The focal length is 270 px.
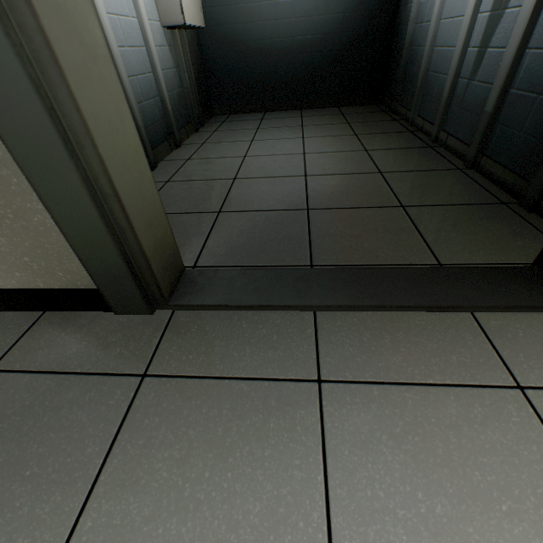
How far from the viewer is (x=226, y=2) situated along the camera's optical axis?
3.17m

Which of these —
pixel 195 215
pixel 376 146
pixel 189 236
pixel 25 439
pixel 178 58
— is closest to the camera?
pixel 25 439

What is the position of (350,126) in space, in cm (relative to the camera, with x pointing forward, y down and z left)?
(285, -152, -83)

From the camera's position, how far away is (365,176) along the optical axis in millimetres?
1808

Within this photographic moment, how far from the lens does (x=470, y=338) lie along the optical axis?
2.64ft

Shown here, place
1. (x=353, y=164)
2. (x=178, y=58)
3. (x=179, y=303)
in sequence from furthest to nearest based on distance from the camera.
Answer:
(x=178, y=58) > (x=353, y=164) > (x=179, y=303)

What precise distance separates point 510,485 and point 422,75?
3009mm

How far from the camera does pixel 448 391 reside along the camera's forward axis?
0.69m

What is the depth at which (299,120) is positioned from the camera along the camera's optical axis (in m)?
3.28

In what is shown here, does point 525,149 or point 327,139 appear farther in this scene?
point 327,139

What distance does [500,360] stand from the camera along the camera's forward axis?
0.75m

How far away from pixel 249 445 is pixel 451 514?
16.2 inches

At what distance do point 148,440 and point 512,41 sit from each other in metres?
2.34

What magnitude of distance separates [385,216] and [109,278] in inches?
49.3

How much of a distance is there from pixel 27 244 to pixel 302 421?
38.0 inches

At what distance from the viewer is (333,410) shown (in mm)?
676

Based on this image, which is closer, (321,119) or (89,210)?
(89,210)

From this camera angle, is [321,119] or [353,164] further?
[321,119]

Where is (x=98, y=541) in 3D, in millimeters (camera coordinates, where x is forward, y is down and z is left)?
(521, 518, 331)

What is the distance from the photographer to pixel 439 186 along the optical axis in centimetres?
161

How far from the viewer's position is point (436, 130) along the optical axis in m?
2.18

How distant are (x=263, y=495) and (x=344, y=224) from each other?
1121mm

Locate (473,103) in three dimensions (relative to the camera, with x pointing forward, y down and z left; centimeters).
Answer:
(178, -110, -133)
